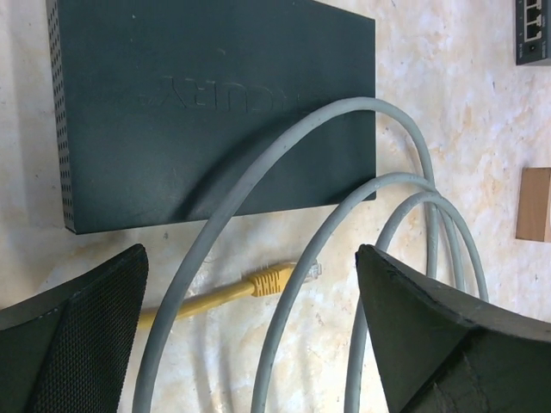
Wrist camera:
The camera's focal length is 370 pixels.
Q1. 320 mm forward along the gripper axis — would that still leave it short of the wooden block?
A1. no

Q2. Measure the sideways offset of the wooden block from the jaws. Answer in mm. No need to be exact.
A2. right: 291 mm

